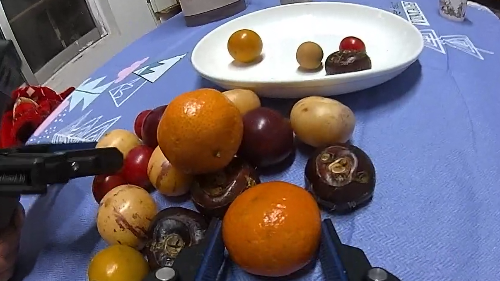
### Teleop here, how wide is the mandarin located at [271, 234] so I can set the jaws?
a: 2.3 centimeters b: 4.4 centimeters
b

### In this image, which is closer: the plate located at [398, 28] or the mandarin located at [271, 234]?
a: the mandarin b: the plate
a

